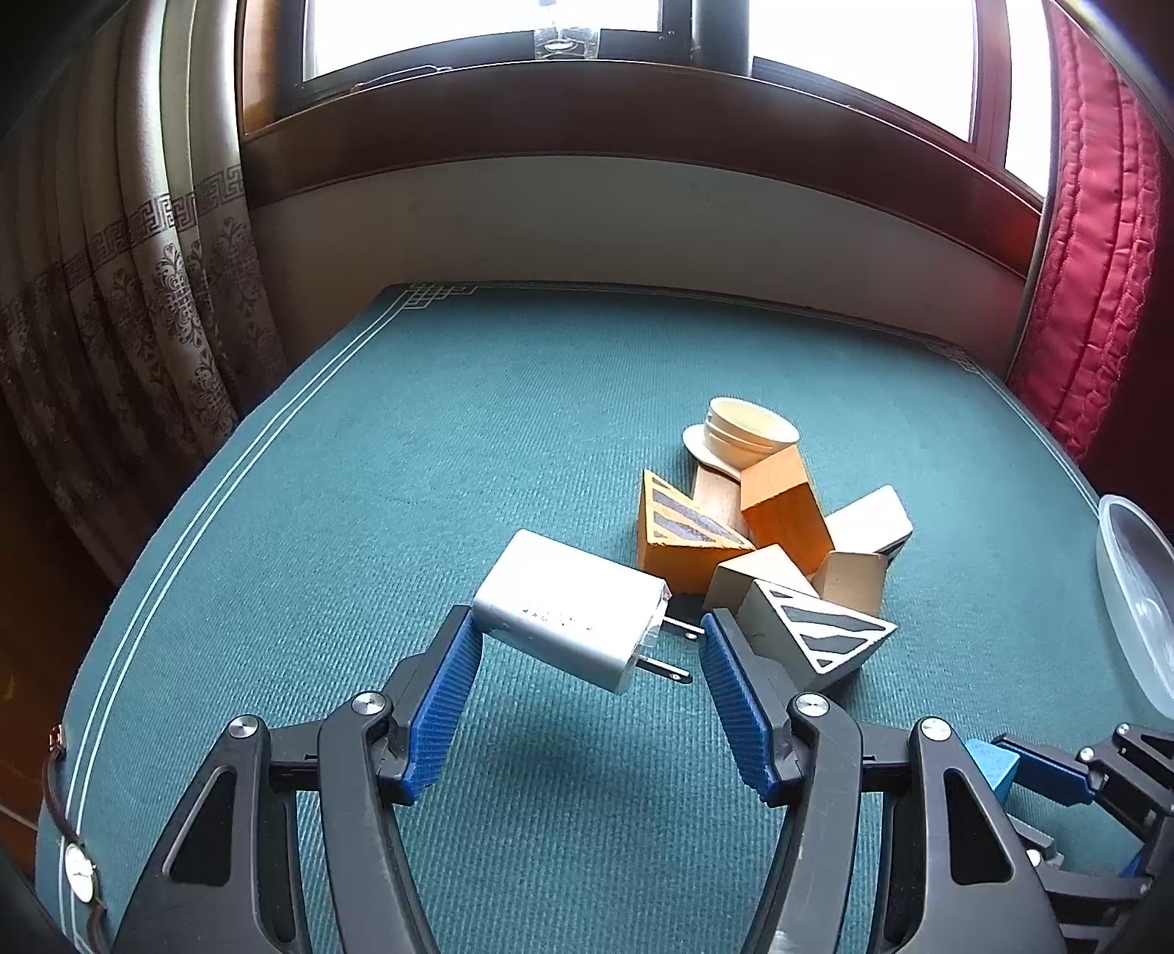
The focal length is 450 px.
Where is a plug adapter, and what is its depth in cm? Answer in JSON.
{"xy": [585, 614], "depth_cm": 10.7}
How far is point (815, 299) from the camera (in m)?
0.456
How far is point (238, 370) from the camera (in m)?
0.484
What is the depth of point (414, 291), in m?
0.446
